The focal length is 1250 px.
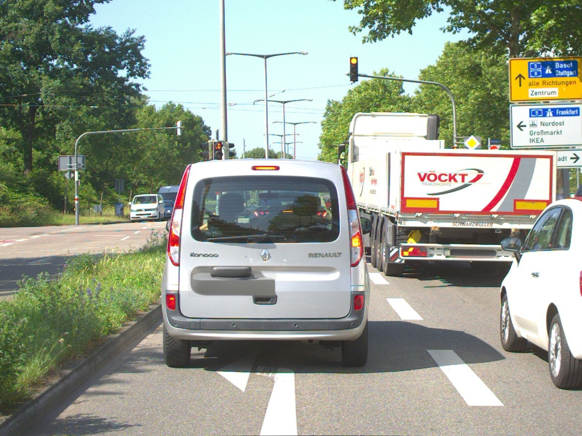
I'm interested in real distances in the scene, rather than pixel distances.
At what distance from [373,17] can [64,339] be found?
2617 centimetres

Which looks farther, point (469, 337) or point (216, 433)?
point (469, 337)

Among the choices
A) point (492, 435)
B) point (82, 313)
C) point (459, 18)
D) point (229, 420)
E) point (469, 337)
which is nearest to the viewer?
point (492, 435)

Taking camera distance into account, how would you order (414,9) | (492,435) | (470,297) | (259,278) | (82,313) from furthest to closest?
(414,9), (470,297), (82,313), (259,278), (492,435)

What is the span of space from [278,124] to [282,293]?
67705 mm

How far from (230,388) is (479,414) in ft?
6.91

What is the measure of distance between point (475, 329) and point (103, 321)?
475cm

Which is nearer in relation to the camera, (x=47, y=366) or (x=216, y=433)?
(x=216, y=433)

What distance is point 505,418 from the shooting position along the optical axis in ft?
27.6

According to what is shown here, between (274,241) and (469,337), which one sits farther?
(469,337)

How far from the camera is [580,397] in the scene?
9241 millimetres

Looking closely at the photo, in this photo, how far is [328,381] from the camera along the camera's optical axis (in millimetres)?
9976

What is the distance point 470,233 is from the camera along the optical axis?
21825 mm

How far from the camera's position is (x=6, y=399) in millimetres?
7553

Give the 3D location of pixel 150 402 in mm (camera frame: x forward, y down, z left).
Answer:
(9091, 1334, 1026)

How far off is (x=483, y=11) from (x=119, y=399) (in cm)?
2679

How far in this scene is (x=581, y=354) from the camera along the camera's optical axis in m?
9.03

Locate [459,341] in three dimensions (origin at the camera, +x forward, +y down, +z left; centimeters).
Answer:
(1277, 126, -173)

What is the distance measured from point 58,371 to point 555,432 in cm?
349

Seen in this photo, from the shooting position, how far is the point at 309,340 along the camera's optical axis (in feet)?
32.5

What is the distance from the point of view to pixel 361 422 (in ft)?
27.1

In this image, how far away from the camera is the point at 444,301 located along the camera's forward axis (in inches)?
691

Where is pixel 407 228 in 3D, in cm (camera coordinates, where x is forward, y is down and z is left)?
(2146, 18, -202)
